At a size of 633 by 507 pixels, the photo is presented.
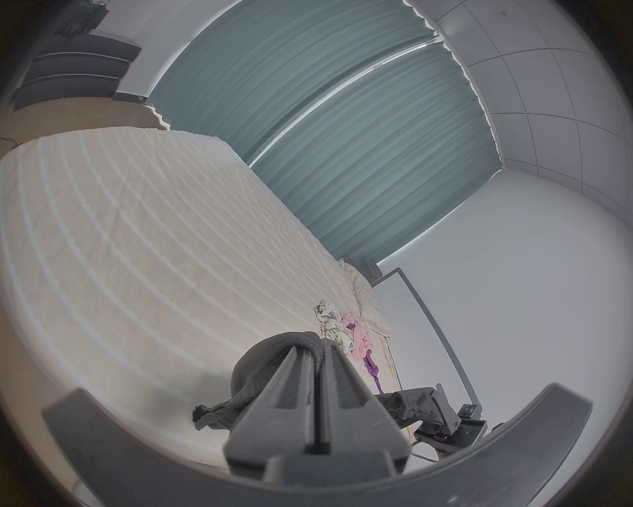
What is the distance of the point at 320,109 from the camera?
1.247 m

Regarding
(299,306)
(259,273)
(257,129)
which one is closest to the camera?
(259,273)

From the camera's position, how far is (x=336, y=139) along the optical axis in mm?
1394

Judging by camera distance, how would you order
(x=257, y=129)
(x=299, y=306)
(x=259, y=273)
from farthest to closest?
(x=257, y=129), (x=299, y=306), (x=259, y=273)

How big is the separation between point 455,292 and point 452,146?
5.047ft

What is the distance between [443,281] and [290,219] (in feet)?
4.661

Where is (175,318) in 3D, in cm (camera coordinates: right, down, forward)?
(-29.1, 13.4, 28.0)

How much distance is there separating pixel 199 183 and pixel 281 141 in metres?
1.092

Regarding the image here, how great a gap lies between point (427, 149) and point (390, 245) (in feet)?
3.844

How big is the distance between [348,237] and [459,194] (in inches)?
59.19

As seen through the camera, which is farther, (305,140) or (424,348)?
(305,140)

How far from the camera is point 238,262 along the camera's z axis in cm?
55.2

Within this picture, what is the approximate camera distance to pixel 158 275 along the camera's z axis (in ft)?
0.969

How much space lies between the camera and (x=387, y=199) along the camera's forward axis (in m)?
1.686

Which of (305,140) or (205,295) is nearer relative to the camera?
(205,295)

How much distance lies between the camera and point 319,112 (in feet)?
4.137

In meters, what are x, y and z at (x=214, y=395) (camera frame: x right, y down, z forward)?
(-0.196, 0.276, 0.241)

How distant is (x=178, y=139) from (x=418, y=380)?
200.6cm

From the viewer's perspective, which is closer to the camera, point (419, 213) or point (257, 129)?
point (257, 129)

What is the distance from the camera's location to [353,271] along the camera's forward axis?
1.584m

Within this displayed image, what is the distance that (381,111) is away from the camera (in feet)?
4.085

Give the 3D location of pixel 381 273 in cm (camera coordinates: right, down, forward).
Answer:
(76.8, 23.1, 190.7)

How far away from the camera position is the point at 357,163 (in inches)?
59.29
